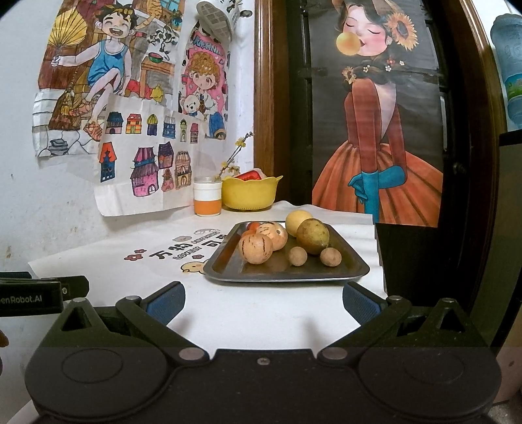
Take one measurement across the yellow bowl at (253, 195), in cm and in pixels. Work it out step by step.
Real span ≈ 9.5 cm
Opposite edges: (251, 179), (252, 210)
Apparent span = sqrt((252 - 251)^2 + (210 - 179)^2) = 31 px
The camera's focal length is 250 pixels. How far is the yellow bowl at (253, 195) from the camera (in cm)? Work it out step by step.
Depth = focal length * real span / apparent span = 250 * 9.5 / 31 = 76.6 cm
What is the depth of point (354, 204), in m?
1.00
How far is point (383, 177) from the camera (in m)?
0.93
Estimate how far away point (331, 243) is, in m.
0.42
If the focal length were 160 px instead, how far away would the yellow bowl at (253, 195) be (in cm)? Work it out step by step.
Depth = focal length * real span / apparent span = 160 * 9.5 / 31 = 49.0 cm
